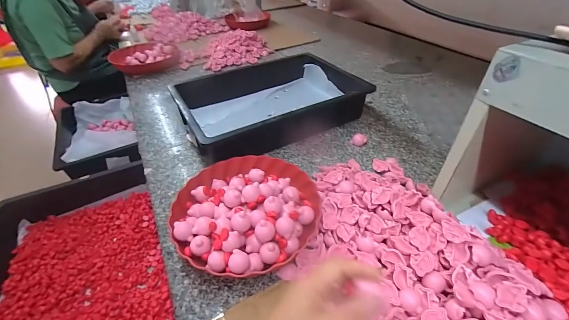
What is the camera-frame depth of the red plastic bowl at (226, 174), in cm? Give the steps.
Edges: (169, 216), (320, 216)
True size across the line of sight ≈ 25.6 cm
Size in pixels = 320 - 169 = 151 px
Focal length ≈ 270 px
Distance = focal length × true size / size in pixels = 270 × 25.6 / 151 = 45.8 cm
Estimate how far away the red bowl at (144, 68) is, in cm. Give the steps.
Edges: (109, 61), (179, 53)
True size across the line of sight ≈ 27.6 cm
Size in pixels = √((179 - 109)² + (61 - 53)²) = 70 px
Distance = focal length × true size / size in pixels = 270 × 27.6 / 70 = 106.5 cm
